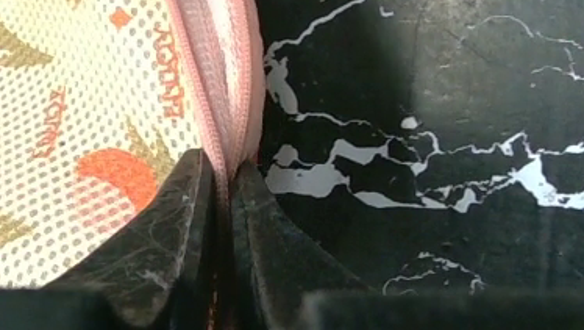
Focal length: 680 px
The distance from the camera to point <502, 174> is 20.5 cm.
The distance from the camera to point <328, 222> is 22.8 cm.
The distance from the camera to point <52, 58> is 18.2 cm.
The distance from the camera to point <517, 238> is 20.6 cm.
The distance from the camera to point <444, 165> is 21.1 cm.
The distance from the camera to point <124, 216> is 15.9 cm.
